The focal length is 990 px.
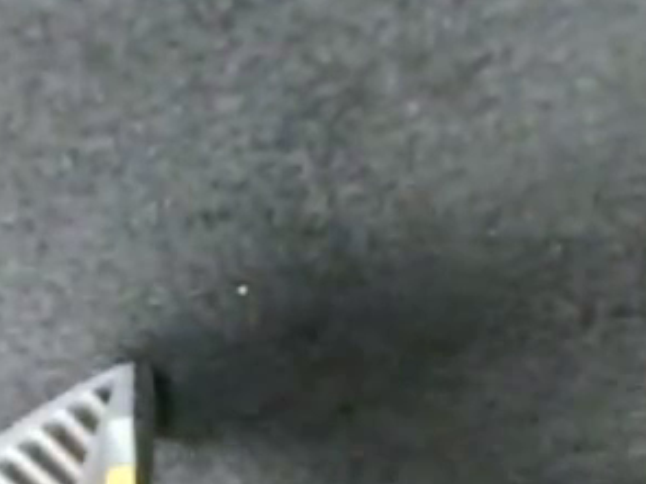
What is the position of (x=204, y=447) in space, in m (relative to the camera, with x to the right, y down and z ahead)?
(-0.014, 0.024, 0.117)

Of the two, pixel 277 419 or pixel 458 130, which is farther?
pixel 277 419

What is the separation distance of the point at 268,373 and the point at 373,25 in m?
0.043

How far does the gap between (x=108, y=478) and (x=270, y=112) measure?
0.040 meters

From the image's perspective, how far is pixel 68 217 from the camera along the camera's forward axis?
3.84 inches

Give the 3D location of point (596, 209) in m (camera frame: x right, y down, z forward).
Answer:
(0.024, -0.003, 0.092)

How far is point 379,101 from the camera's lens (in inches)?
3.39

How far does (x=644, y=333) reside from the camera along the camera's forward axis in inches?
3.98

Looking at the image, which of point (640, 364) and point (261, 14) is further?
point (640, 364)

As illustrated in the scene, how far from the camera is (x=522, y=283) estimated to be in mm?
98

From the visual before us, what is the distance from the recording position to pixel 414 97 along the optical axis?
0.279ft

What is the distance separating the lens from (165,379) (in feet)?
0.363

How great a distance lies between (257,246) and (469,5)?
3.1 centimetres

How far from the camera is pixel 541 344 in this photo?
4.05 inches

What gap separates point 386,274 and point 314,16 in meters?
0.028

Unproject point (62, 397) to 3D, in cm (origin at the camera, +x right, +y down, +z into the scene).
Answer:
(-2.8, 1.7, 10.4)

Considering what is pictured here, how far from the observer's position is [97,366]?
0.363ft

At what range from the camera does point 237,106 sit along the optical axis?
3.47 inches

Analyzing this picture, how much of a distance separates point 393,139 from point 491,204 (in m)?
0.011
